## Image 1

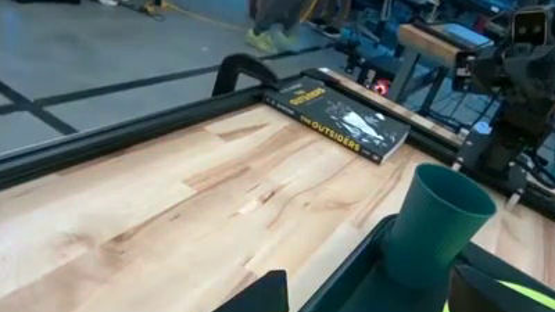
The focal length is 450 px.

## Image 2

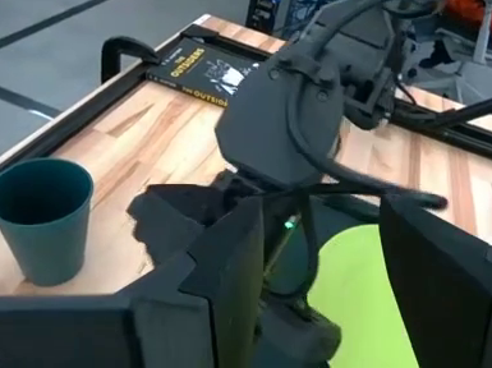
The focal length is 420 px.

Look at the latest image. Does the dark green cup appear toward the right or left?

left

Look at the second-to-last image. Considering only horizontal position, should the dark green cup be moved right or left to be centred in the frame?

left

